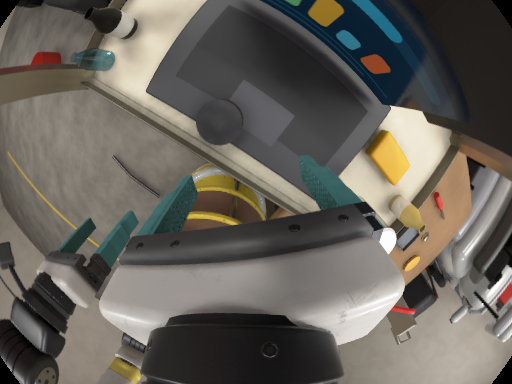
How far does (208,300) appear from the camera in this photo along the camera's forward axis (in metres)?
0.045

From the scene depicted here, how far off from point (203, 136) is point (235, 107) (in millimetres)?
80

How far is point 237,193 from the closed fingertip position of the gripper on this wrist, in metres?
0.690

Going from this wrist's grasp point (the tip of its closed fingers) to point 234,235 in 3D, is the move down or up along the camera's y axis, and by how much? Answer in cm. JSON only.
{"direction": "down", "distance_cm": 3.4}

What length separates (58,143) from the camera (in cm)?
104.1

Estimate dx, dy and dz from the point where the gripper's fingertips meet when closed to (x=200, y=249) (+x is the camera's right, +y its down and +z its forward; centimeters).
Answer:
(-1.2, 3.9, -11.8)

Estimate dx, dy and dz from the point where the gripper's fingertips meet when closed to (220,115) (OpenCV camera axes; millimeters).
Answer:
(-51, -114, 106)

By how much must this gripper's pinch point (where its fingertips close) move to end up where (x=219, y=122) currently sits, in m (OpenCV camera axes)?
(-0.053, -0.103, 0.110)

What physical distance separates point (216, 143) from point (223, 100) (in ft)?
0.265

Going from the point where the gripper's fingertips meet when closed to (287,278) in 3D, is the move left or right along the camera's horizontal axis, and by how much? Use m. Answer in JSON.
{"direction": "right", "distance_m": 0.019}

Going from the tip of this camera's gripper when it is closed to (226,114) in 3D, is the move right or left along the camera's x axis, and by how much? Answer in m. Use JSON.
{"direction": "left", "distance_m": 0.041}

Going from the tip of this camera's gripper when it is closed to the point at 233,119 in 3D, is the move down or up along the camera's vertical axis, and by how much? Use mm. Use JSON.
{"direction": "up", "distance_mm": 109}

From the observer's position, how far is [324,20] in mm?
174

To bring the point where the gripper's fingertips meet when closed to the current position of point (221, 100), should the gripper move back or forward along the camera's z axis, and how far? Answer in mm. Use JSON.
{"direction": "forward", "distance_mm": 100}

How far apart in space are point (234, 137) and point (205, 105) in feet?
0.260

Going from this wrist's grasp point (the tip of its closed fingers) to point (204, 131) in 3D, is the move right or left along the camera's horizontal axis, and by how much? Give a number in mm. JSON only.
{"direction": "left", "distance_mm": 83}

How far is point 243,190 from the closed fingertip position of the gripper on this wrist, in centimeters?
95.1

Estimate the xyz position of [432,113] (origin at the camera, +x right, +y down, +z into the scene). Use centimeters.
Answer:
(27.0, -12.0, 16.8)

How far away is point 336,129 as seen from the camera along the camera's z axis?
0.339 meters

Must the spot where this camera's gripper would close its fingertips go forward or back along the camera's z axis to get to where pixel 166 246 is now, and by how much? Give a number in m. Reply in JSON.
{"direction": "back", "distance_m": 0.115}
